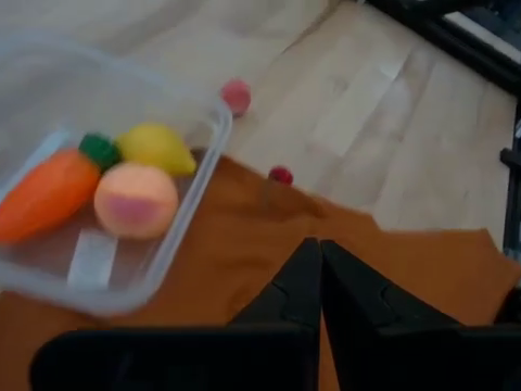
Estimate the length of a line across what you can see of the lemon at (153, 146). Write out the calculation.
True span ≈ 5.6 cm
Opposite edges: (118, 135), (192, 158)
Apparent span = √((192 - 118)² + (158 - 135)²) = 77 px
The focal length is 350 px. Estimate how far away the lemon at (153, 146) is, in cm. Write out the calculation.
Depth = focal length × true span / apparent span = 350 × 5.6 / 77 = 25.5 cm
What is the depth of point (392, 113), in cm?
44.9
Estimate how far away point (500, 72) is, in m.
0.579
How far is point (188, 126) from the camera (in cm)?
33.2
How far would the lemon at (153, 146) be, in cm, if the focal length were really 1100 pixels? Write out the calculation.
Depth = focal length × true span / apparent span = 1100 × 5.6 / 77 = 80.0 cm
